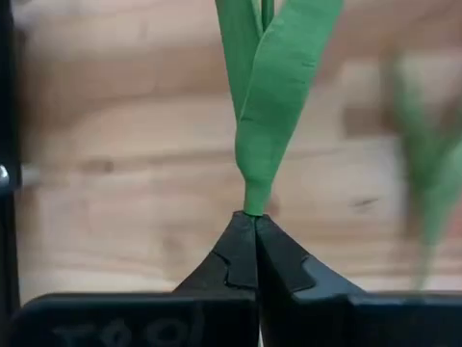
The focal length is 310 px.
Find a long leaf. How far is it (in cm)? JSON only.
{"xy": [295, 37], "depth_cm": 9.2}
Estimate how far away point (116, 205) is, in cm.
20.4
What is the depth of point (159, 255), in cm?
20.0
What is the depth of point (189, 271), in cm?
19.8
